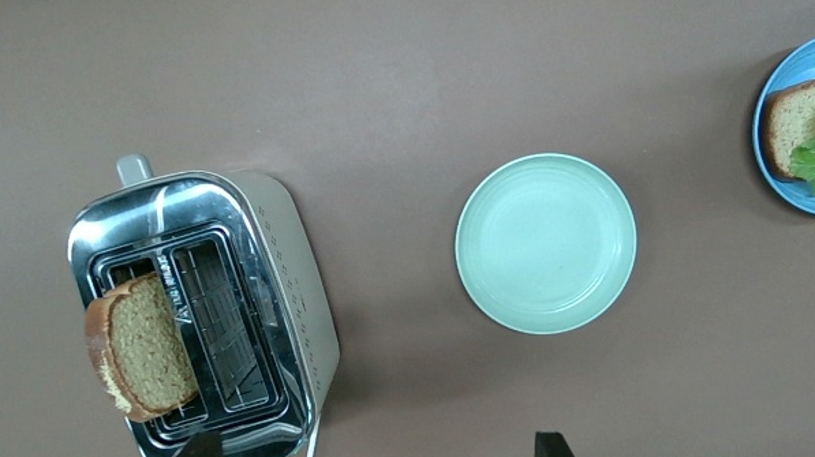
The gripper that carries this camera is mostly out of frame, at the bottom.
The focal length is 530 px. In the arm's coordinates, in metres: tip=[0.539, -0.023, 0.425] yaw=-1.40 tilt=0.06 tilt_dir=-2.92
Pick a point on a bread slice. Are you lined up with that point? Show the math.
Bread slice: at (138, 354)
Spot straight below the gripper: (403, 241)
Offset right in the image ≈ -0.195 m
Offset up in the image ≈ -0.051 m
Image right, in the arm's axes = (cos(yaw), sin(yaw)) = (cos(-1.40), sin(-1.40)) = (0.170, -0.985)
Image up, in the arm's axes = (-sin(yaw), cos(yaw)) = (0.985, 0.170)
Move = offset right × image right + offset up × image up = -0.195 × (0.170, -0.985) + (-0.051) × (0.985, 0.170) = (-0.083, 0.183) m
Target = tip + move = (0.539, -0.023) + (-0.083, 0.183) = (0.456, 0.160) m
Length of the move = √((-0.083)² + 0.183²) = 0.201 m
Lined up (within 0.02 m)? 0.201 ≥ 0.02, so no
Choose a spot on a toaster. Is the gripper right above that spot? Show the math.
Toaster: at (223, 240)
Spot straight below the gripper: (403, 241)
Offset right in the image ≈ -0.136 m
Offset up in the image ≈ 0.030 m
Image right, in the arm's axes = (cos(yaw), sin(yaw)) = (cos(-1.40), sin(-1.40)) = (0.170, -0.985)
Image up, in the arm's axes = (-sin(yaw), cos(yaw)) = (0.985, 0.170)
Move = offset right × image right + offset up × image up = -0.136 × (0.170, -0.985) + 0.030 × (0.985, 0.170) = (0.006, 0.139) m
Target = tip + move = (0.539, -0.023) + (0.006, 0.139) = (0.545, 0.116) m
Length of the move = √(0.006² + 0.139²) = 0.139 m
Lined up (within 0.02 m)? 0.139 ≥ 0.02, so no
